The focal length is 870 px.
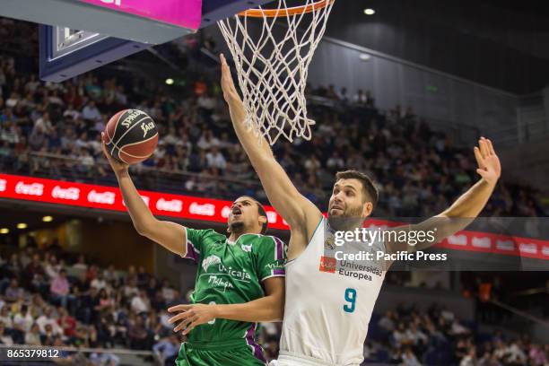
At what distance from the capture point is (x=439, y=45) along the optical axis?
21641 millimetres

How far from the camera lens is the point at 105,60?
415 cm

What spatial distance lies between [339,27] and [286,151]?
5.27 m

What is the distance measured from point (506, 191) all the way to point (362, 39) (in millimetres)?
5192

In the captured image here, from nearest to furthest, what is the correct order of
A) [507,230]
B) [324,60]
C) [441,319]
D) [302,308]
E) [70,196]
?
1. [302,308]
2. [507,230]
3. [70,196]
4. [441,319]
5. [324,60]

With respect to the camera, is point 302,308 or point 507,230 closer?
point 302,308

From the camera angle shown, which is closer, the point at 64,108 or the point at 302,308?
the point at 302,308

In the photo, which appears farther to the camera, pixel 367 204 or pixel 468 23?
pixel 468 23

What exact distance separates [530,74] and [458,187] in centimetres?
433

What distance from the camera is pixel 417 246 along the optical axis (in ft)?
13.5

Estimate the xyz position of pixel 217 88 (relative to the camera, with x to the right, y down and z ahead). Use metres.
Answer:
(-1.19, -1.98, 18.27)

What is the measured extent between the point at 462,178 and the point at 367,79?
369 centimetres

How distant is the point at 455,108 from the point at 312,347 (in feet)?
60.0

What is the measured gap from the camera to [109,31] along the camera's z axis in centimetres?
351

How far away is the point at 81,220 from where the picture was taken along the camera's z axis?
1814cm

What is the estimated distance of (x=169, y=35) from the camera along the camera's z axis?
359 cm

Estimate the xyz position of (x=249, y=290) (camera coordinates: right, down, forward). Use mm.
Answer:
(-125, 543, 4434)

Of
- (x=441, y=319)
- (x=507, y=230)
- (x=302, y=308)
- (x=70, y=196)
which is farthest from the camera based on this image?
(x=441, y=319)

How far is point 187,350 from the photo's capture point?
14.6 ft

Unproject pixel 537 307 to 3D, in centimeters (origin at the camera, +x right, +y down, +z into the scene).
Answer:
(564, 266, 1872)

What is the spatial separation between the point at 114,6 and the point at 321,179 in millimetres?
13887

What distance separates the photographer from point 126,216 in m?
15.0

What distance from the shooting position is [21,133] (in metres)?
13.6
